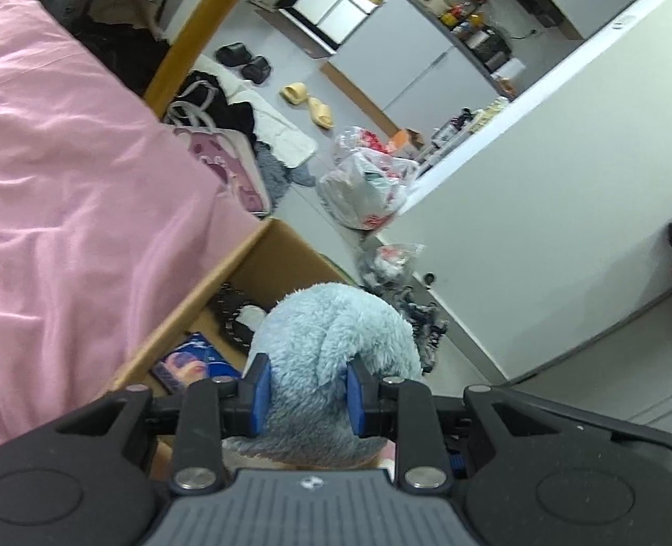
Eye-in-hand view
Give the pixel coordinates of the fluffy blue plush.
(334, 335)
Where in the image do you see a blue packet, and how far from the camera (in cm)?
(189, 364), 24.6 cm
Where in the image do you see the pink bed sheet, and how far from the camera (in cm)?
(25, 212), 23.3 cm
